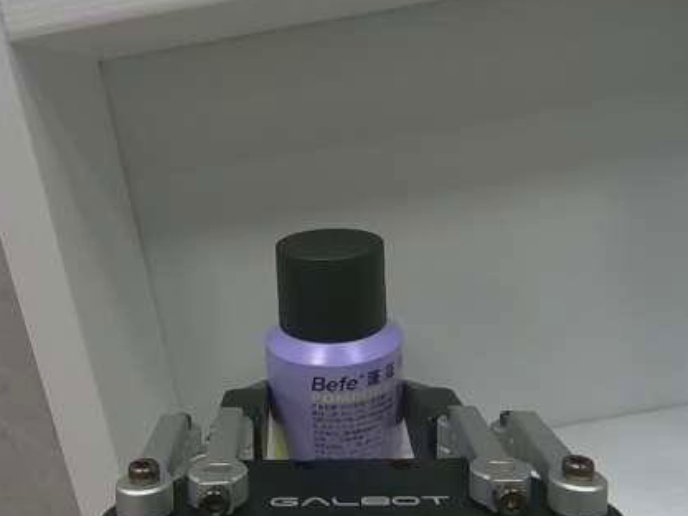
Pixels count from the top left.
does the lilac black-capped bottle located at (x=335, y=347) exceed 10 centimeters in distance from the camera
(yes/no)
Yes.
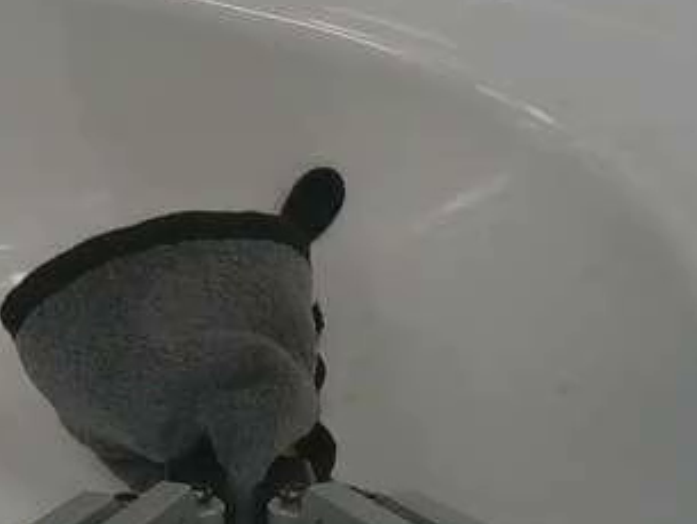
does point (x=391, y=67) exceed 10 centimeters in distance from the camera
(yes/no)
Yes.
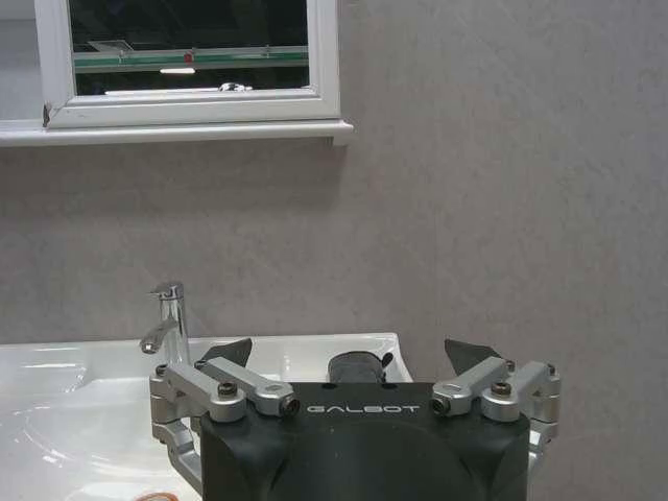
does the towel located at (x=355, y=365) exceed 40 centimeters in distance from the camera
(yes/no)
Yes.
